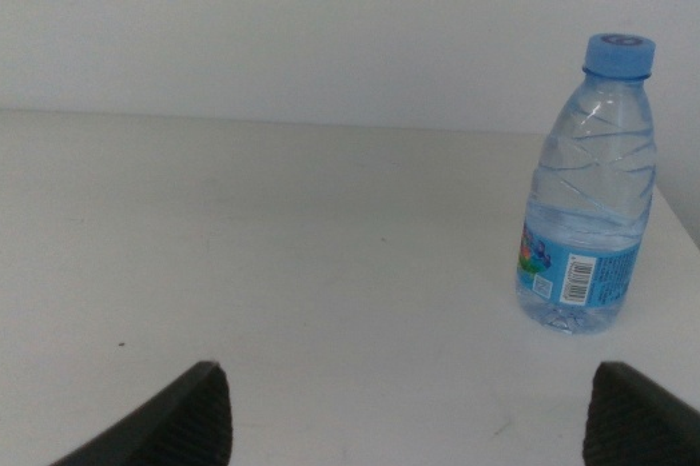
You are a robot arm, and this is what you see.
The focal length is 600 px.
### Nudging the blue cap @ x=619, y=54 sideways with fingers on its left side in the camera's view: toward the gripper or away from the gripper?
away from the gripper

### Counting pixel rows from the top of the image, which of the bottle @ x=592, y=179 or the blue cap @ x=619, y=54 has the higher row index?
the bottle

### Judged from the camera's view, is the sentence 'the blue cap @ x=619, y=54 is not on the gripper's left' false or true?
true

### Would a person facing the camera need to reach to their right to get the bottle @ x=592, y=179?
no

